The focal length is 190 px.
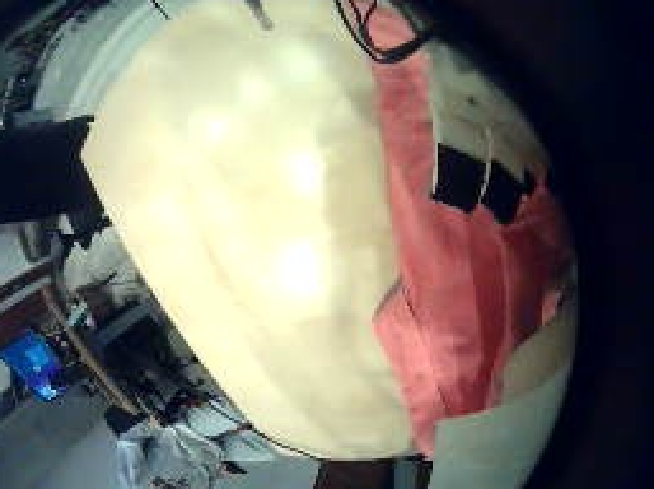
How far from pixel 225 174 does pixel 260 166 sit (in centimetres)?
3.4

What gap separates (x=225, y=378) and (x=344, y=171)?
0.318 metres

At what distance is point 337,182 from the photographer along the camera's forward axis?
15.6cm

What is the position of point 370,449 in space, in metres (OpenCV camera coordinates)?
(0.131, 0.347, 0.241)

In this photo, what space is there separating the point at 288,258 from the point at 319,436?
1.071 feet

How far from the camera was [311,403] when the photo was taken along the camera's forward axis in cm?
21.7

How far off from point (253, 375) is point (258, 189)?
24.1cm

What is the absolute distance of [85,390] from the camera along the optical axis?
0.328 metres

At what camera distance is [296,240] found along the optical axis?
0.167 metres

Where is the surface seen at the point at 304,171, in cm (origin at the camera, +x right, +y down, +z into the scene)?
(-1.5, -5.7, 15.5)

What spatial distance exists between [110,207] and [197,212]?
17.4 cm

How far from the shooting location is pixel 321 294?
0.177 meters

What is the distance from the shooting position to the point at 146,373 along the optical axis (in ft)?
3.062

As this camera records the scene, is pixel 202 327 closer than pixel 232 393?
Yes

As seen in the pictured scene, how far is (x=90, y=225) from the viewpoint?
0.326 m

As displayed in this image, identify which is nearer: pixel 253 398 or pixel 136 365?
pixel 253 398

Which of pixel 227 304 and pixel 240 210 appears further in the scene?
pixel 227 304

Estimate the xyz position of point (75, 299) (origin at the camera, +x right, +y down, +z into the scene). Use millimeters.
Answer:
(-2775, 412, 797)

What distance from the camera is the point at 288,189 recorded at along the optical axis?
158mm

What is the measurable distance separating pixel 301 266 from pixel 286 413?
0.256m

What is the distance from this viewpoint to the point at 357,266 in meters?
0.170
